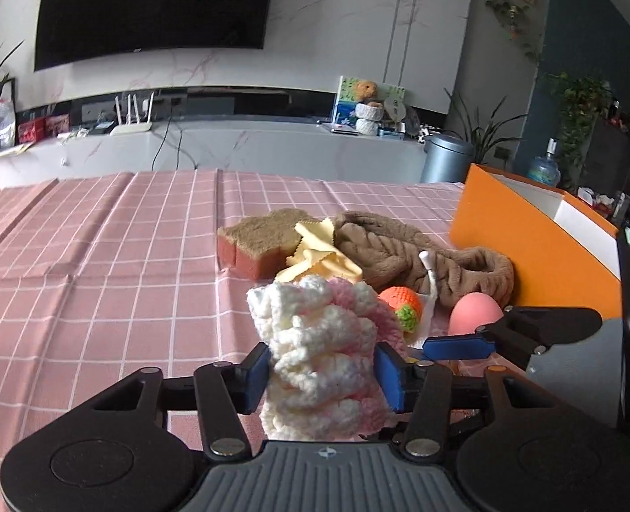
Say the depth of the egg near 473,315.
24.9 cm
does the spot at 260,119 sit closer to the lens than the desk near 102,259 does
Answer yes or no.
no
Give the 3D distance separating the box near 525,249 and the egg near 473,315.
11.3 cm
What's the z-distance of the sponge near 262,241 from the camera?
31.1 cm
Checking: how far is the spot at 154,259 from my camera right now?
32.8 cm
Relative to the spot at 415,372, how far back does the box near 525,249 sit?
19.3 cm
Tell me how far into the scene the spot at 574,148 sits, measured from the camera.
196.6 cm
